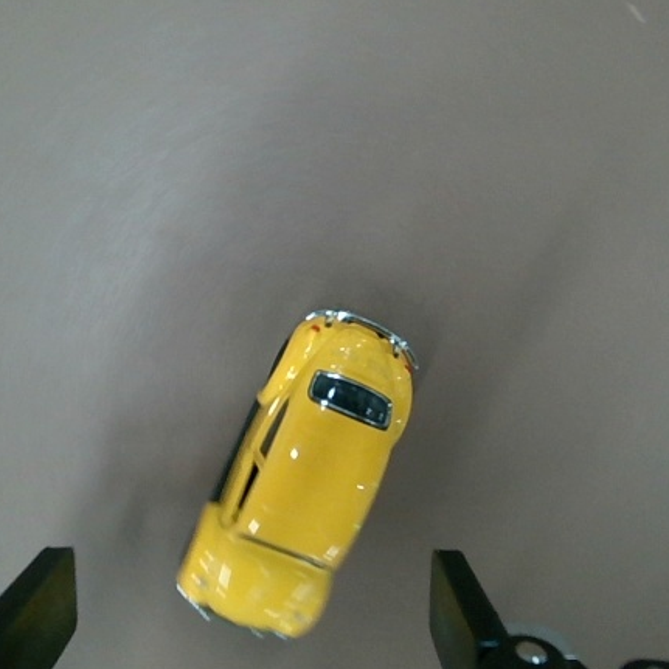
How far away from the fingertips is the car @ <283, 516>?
Around 2.0 cm.
